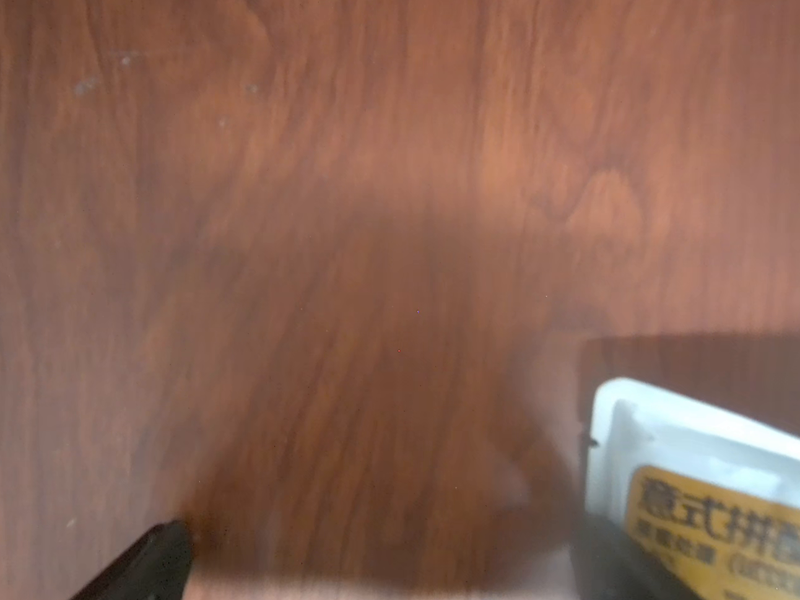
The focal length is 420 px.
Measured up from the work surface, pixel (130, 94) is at 0.0 centimeters.
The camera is 9.4 centimeters above the work surface.
